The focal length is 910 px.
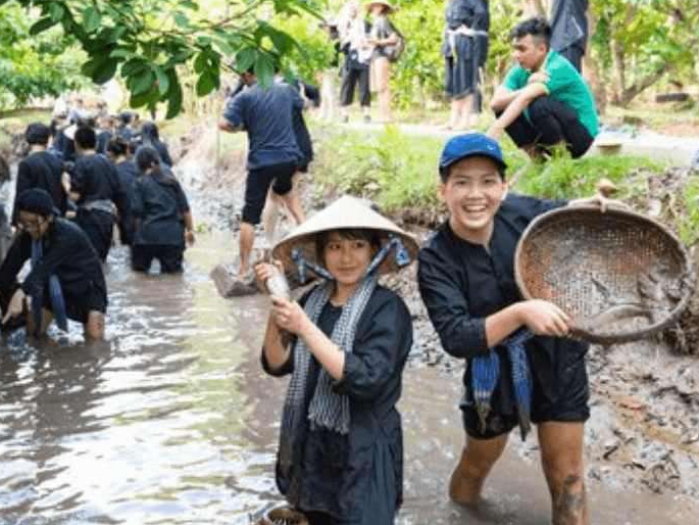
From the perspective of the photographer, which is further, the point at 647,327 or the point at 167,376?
the point at 167,376

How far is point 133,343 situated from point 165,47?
14.4 feet

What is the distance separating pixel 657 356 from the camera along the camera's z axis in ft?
18.4

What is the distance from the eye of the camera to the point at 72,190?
9.74m

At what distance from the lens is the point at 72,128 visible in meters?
13.5

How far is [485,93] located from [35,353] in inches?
469

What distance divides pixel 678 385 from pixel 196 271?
262 inches

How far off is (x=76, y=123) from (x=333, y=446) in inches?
455

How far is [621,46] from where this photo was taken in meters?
14.5

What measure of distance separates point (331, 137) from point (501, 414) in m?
9.75

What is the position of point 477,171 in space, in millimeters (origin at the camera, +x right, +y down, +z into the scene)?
(487, -350, 3525)

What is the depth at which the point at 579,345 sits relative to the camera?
3758 mm

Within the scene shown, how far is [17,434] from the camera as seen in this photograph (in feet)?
18.1

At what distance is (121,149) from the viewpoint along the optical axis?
38.3 feet

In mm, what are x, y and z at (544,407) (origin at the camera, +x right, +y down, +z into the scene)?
(787, 584, 3740)

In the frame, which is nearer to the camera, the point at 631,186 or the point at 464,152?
the point at 464,152

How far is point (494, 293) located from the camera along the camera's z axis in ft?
12.1

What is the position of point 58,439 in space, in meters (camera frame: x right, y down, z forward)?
(-1.76, 1.07, 5.45)

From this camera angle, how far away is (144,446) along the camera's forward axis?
5324mm

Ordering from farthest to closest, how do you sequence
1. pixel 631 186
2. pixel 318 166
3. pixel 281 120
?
pixel 318 166 > pixel 281 120 > pixel 631 186

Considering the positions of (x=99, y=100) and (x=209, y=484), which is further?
(x=99, y=100)

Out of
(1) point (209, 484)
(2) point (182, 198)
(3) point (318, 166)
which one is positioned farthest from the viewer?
(3) point (318, 166)

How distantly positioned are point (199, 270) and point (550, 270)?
763cm
